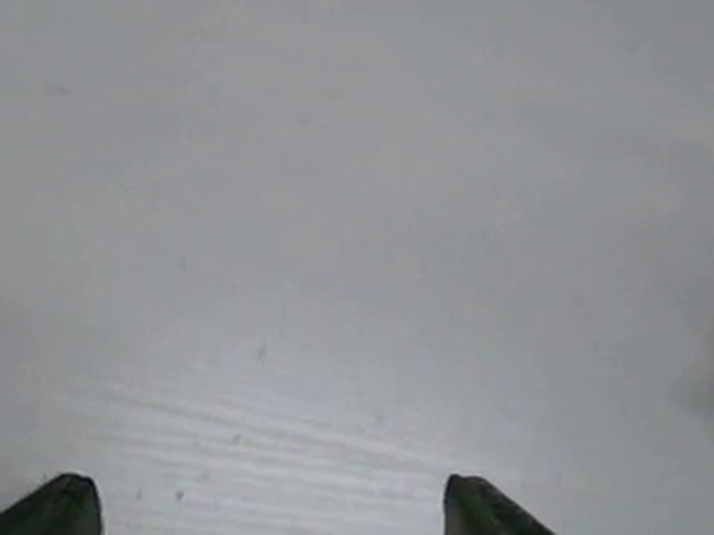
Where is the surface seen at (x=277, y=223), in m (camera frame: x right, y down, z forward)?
(-0.031, -0.016, 0.368)

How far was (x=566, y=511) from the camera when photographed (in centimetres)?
36.3

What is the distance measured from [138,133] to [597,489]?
0.733ft

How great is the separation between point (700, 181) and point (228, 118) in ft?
0.76

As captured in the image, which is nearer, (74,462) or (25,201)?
(74,462)

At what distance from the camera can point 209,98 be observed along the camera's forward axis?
0.38m

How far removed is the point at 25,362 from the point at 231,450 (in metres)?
0.07

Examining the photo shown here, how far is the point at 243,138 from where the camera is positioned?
0.38 metres

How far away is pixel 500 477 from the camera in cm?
35.9

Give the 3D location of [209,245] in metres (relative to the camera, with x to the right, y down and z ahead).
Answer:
(-0.055, -0.008, 0.353)

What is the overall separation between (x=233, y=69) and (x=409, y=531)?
0.19 meters

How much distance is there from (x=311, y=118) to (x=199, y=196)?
0.207ft

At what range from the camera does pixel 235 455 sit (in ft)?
1.06

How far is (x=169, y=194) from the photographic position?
35.6 cm

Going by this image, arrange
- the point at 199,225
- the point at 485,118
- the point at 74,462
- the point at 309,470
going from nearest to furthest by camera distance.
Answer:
the point at 74,462
the point at 309,470
the point at 199,225
the point at 485,118

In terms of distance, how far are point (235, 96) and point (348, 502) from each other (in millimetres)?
165

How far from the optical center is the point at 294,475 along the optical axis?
0.33 m

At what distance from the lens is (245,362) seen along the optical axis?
13.34 inches

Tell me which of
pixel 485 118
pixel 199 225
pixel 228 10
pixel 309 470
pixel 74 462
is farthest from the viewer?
pixel 485 118

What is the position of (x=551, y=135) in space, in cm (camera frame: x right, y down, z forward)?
(8.6, -5.8, 44.3)

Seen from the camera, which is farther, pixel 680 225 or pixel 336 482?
pixel 680 225

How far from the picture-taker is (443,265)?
15.34 inches

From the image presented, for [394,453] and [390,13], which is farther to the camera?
[390,13]
